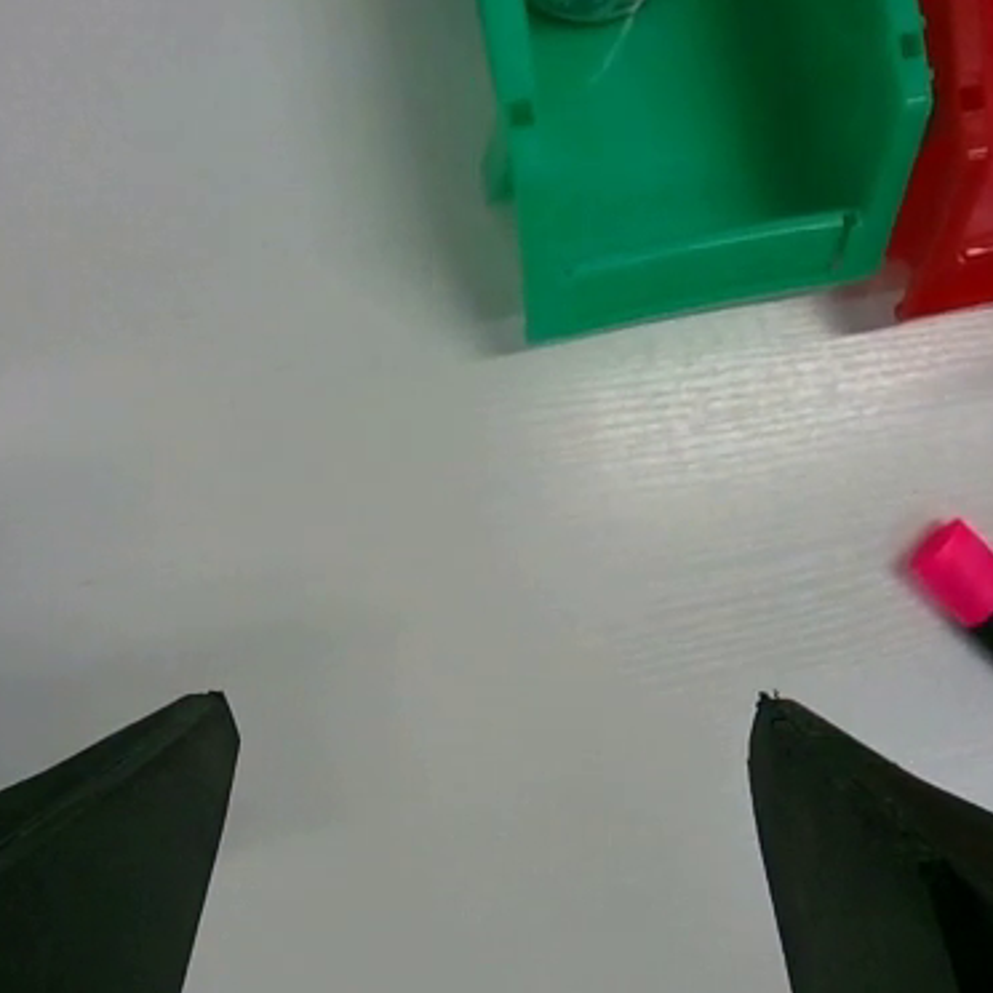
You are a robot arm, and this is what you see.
remaining fingertip advance to the green bin near <706, 137>? (in cm) Leave out the unit.
Answer: 27.2
Is the target, the green bin near <706, 137>, left or right of where the fingers are?
Answer: right
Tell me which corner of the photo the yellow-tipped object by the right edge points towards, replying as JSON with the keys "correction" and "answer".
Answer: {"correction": "The tip of the object by the right edge is pink, not yellow.", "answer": "upper left"}
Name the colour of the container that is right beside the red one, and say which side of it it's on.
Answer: Green, on its left
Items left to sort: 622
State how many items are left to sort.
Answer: There are 622 items left to sort.
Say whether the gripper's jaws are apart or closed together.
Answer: The gripper's jaws are apart.
